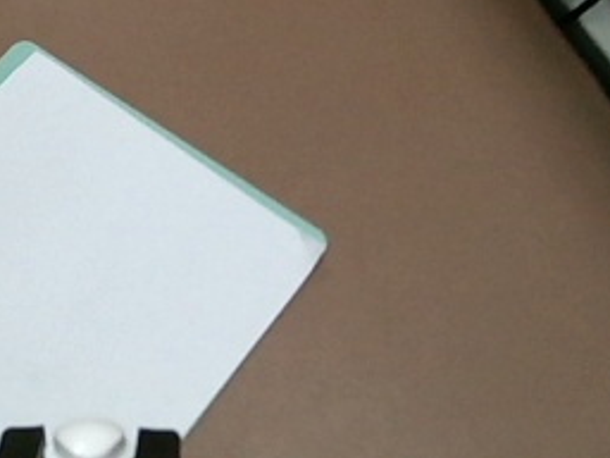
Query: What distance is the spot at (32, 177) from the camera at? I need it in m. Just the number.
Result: 0.49
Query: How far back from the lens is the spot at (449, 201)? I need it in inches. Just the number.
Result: 20
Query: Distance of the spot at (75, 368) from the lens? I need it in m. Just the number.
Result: 0.45
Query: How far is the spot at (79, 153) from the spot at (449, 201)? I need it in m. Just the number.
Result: 0.20
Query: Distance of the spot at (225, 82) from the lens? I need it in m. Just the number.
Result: 0.52
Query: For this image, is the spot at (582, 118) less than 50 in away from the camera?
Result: yes
